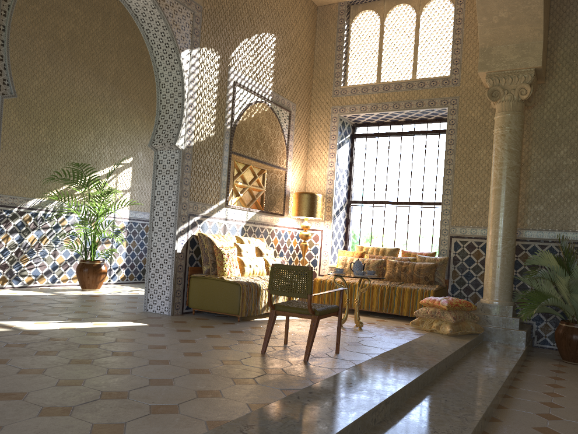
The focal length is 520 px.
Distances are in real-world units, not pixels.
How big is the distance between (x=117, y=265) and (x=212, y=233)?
5.64 m

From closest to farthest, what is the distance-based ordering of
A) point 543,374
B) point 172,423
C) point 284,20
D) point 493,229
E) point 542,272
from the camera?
point 172,423 < point 543,374 < point 542,272 < point 493,229 < point 284,20

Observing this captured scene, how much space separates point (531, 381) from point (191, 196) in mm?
6679

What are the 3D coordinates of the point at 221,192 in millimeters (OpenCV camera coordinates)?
(-1410, -513, 10802)

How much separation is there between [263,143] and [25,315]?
244 inches

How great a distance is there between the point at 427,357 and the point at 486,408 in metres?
1.67

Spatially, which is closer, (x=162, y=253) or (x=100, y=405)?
(x=100, y=405)

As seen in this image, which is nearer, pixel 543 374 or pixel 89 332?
pixel 89 332

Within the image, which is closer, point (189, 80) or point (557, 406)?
point (557, 406)

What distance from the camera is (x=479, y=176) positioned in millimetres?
11859

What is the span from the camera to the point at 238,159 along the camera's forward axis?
1165 centimetres

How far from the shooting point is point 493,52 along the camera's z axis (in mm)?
10879

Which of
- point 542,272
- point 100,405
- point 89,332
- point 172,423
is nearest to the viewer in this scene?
point 172,423

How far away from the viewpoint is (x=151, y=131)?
1600 centimetres

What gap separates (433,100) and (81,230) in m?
9.31

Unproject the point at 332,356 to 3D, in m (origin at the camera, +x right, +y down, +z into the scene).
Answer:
(0.59, 1.88, 6.87)

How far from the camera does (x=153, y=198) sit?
994 cm

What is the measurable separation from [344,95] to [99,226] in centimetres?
719

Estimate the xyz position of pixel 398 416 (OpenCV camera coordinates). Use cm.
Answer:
(111, 201, 511)

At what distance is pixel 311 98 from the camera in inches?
558

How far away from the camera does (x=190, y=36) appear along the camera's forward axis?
986cm

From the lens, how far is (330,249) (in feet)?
44.5

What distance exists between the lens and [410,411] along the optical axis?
5290 millimetres
